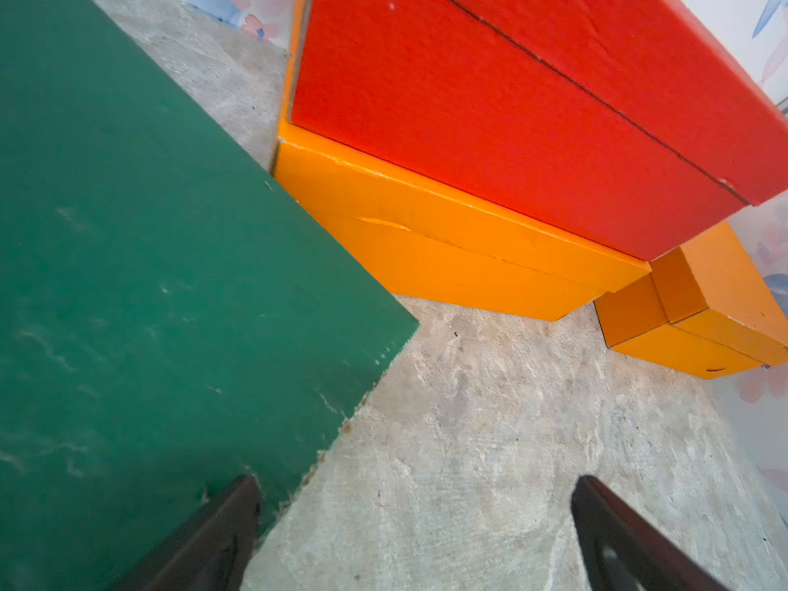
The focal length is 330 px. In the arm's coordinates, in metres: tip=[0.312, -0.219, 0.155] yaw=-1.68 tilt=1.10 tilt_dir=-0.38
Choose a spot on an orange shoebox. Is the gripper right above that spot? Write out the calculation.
Orange shoebox: at (445, 247)
Where the gripper would land: (307, 508)
Offset right in the image ~ 0.059 m
Offset up in the image ~ 0.158 m
Image right, in the arm's axes = (cos(yaw), sin(yaw)) = (cos(-1.68), sin(-1.68)) = (-0.109, -0.994)
Image up, in the arm's axes = (-sin(yaw), cos(yaw)) = (0.994, -0.109)
Move = offset right * image right + offset up * image up = 0.059 * (-0.109, -0.994) + 0.158 * (0.994, -0.109) = (0.151, -0.076) m
Target = tip + move = (0.312, -0.219) + (0.151, -0.076) = (0.463, -0.295) m
Distance to move = sqrt(0.151**2 + (-0.076)**2) = 0.169 m
Lined up (within 0.02 m)? 0.169 >= 0.02, so no
